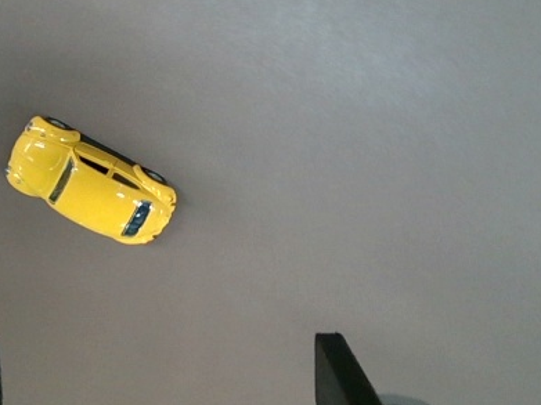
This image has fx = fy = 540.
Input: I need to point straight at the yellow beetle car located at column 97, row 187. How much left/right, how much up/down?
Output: 4.2 cm to the left / 2.1 cm up
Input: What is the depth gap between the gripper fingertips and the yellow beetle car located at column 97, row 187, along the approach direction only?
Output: 14.0 cm
